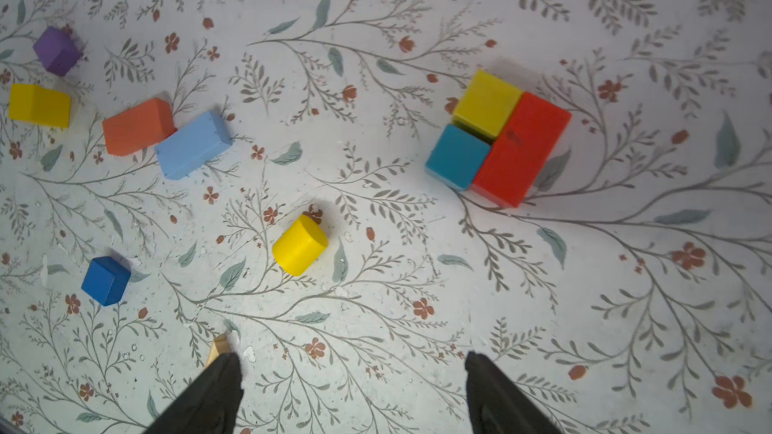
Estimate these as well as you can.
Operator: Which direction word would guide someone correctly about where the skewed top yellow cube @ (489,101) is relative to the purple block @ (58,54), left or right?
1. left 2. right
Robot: 2
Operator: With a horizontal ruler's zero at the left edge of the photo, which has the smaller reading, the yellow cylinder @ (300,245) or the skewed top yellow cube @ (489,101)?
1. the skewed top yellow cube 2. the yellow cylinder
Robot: 2
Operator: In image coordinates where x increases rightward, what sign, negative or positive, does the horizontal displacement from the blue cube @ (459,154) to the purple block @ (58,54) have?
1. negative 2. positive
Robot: 1
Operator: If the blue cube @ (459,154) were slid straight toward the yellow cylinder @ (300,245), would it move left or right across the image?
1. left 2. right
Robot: 1
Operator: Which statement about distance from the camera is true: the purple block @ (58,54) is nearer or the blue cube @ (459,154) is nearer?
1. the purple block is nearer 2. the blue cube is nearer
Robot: 2
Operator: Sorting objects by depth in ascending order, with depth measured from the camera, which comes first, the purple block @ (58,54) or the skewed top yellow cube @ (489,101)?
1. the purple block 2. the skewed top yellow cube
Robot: 2
